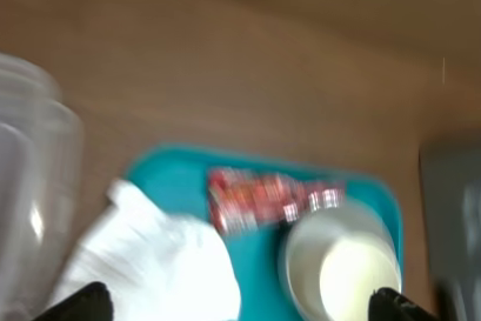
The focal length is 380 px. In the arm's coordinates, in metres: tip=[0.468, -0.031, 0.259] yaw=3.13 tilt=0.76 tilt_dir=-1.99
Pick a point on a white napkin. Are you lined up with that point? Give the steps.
White napkin: pixel (153, 253)
Spot straight below the gripper: (140, 268)
Gap right in the image ~ 0.010 m
Gap up in the image ~ 0.012 m
Image right, in the arm's axes = (cos(yaw), sin(yaw)) = (cos(3.13), sin(3.13)) = (-1.000, 0.012)
Image up, in the arm's axes = (-sin(yaw), cos(yaw)) = (-0.012, -1.000)
Move = gap right * image right + gap up * image up = 0.010 * (-1.000, 0.012) + 0.012 * (-0.012, -1.000) = (-0.010, -0.012) m
New position = tip + move = (0.468, -0.031) + (-0.010, -0.012) = (0.458, -0.043) m
Distance to move = sqrt((-0.010)**2 + (-0.012)**2) = 0.016 m
Lined up (within 0.02 m)? 0.016 < 0.02, so yes
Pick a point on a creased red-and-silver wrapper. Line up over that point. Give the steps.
Creased red-and-silver wrapper: pixel (255, 199)
Spot straight below the gripper: (140, 268)
Gap right in the image ~ 0.107 m
Gap up in the image ~ 0.064 m
Image right, in the arm's axes = (cos(yaw), sin(yaw)) = (cos(3.13), sin(3.13)) = (-1.000, 0.012)
Image up, in the arm's axes = (-sin(yaw), cos(yaw)) = (-0.012, -1.000)
Move = gap right * image right + gap up * image up = 0.107 * (-1.000, 0.012) + 0.064 * (-0.012, -1.000) = (-0.108, -0.063) m
New position = tip + move = (0.468, -0.031) + (-0.108, -0.063) = (0.360, -0.094) m
Distance to move = sqrt((-0.108)**2 + (-0.063)**2) = 0.125 m
Already lined up (within 0.02 m)? 0.125 >= 0.02, so no
